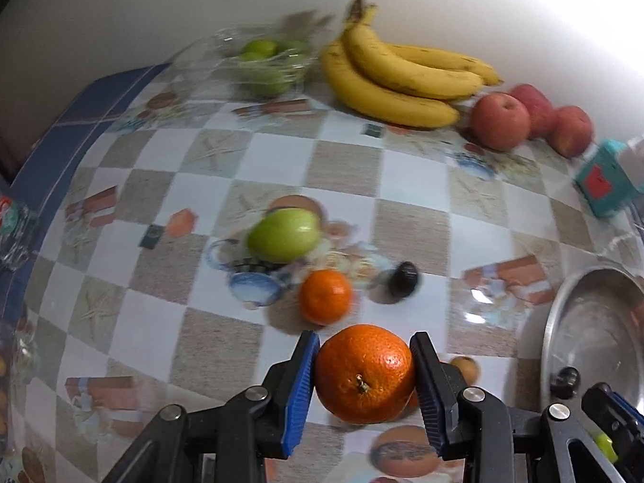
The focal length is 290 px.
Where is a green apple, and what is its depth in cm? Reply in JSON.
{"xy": [283, 234], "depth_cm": 19.7}
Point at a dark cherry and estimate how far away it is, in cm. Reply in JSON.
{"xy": [403, 279], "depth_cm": 20.6}
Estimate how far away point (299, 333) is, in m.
0.202
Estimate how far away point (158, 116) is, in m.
0.280
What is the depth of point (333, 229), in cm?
23.9
